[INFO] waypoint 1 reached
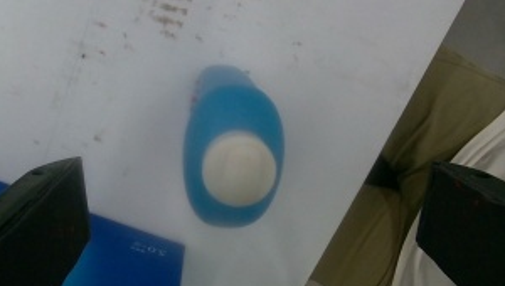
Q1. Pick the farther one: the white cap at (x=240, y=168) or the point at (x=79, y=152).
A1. The point at (x=79, y=152)

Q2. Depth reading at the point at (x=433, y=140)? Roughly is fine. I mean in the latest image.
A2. 20 in

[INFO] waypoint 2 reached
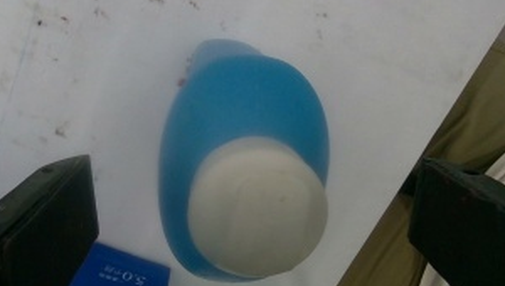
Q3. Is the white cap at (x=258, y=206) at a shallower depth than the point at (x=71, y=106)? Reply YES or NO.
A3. YES

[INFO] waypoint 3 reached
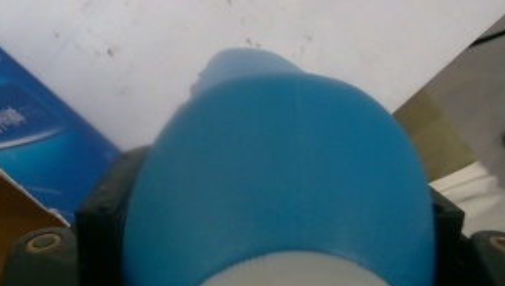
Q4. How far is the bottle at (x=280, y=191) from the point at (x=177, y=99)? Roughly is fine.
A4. 13 in

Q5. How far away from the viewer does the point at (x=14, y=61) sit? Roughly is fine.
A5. 14 in

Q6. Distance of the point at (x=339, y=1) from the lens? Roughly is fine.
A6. 15 in

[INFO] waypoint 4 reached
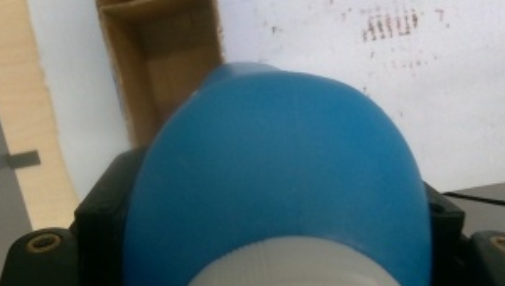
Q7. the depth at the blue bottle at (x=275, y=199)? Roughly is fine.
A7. 3 in

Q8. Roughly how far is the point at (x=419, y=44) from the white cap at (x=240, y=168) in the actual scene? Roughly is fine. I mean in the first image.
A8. 11 in

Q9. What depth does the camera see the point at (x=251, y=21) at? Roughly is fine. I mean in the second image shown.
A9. 10 in

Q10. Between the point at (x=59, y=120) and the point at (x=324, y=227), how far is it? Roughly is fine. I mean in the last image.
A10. 19 in

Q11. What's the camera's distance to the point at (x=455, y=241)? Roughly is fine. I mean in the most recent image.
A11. 3 in

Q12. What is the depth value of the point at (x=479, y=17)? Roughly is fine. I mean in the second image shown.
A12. 11 in

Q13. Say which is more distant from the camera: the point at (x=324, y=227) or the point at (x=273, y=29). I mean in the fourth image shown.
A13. The point at (x=273, y=29)

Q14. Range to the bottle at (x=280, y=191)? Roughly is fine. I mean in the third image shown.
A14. 3 in

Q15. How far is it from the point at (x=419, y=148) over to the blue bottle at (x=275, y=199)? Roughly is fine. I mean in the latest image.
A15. 20 in

